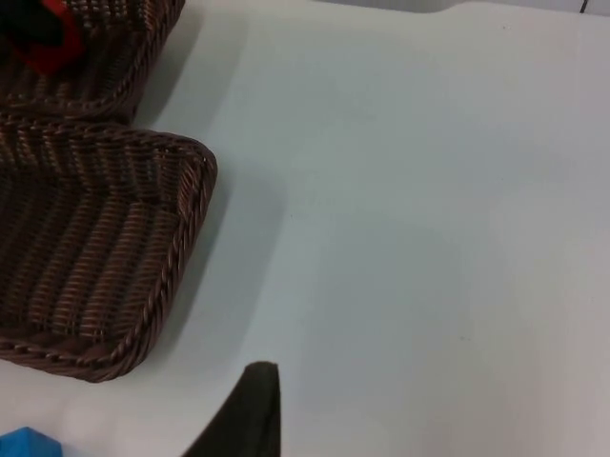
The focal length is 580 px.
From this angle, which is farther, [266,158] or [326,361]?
[266,158]

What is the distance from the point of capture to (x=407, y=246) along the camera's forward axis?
1.506 feet

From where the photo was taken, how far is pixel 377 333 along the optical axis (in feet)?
1.391

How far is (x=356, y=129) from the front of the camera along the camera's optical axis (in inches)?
20.57

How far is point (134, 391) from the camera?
16.25 inches

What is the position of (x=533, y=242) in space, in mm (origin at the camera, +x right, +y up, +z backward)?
(179, 2, -455)

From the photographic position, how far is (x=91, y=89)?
0.540 meters

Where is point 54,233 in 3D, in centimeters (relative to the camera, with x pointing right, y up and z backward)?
(-20.0, 0.9, -47.0)

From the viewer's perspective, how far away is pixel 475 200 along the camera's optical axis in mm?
478

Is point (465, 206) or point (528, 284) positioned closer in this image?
point (528, 284)

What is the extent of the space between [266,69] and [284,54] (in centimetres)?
2.5

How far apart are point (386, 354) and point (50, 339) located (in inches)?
9.11

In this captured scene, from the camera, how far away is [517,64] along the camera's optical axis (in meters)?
0.551

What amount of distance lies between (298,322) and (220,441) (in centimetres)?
35.0

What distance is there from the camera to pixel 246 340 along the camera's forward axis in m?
0.427

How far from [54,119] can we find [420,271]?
31.2 cm

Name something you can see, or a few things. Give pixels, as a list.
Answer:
- blue cube (24, 444)
